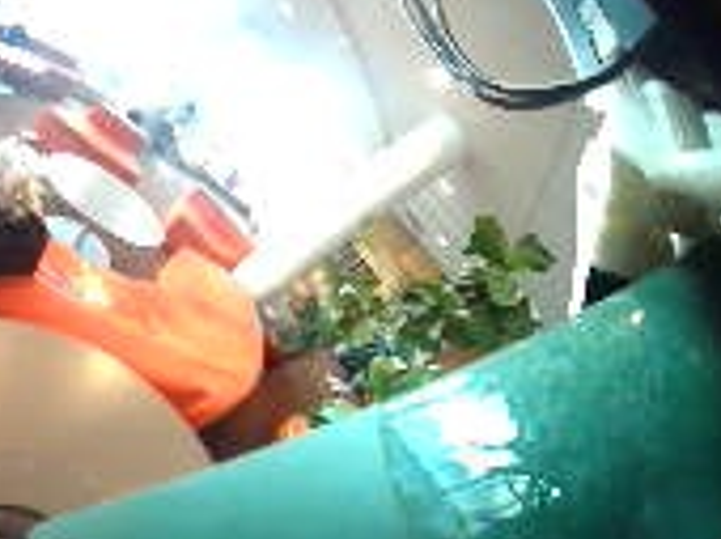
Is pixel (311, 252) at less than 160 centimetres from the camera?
No.
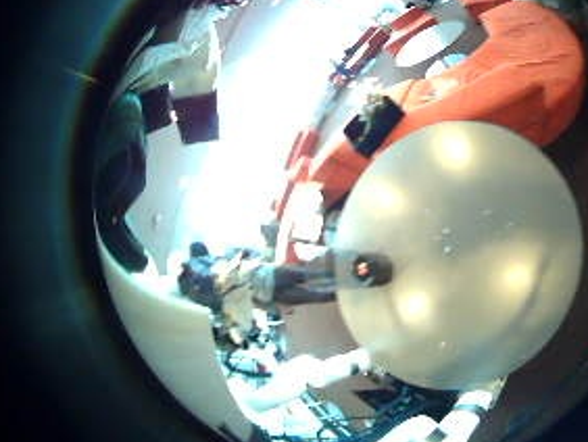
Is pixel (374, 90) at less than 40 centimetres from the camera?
No.
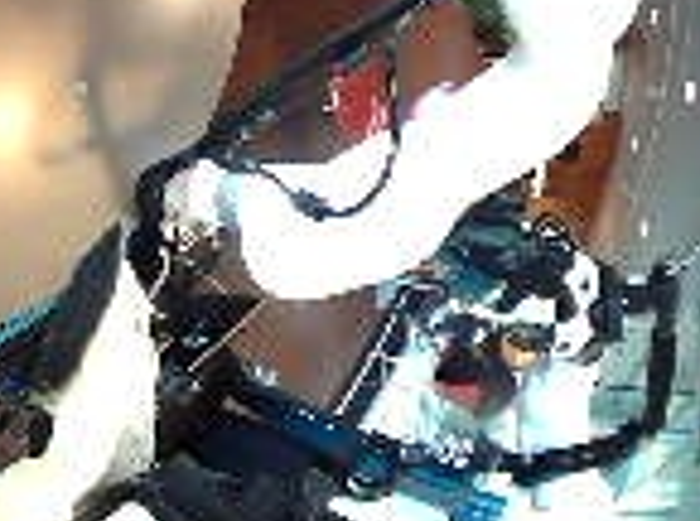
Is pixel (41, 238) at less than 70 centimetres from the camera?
Yes.
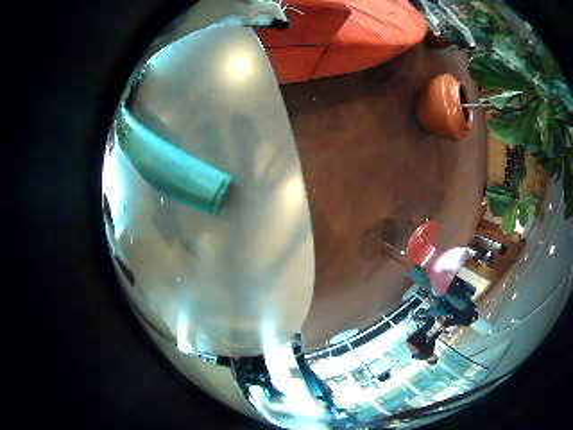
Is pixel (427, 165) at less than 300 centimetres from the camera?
Yes.
